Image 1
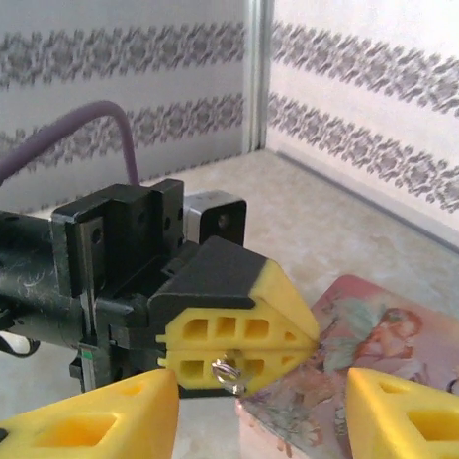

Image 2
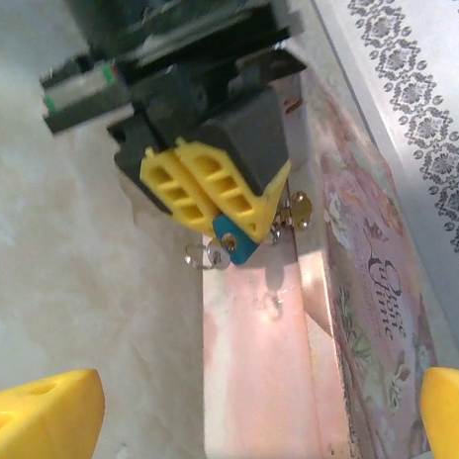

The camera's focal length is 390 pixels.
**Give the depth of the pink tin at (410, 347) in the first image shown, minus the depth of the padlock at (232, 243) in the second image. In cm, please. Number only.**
13.0

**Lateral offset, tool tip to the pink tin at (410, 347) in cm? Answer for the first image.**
12.1 to the right

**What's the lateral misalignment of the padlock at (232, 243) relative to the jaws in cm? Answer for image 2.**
1.3 to the left

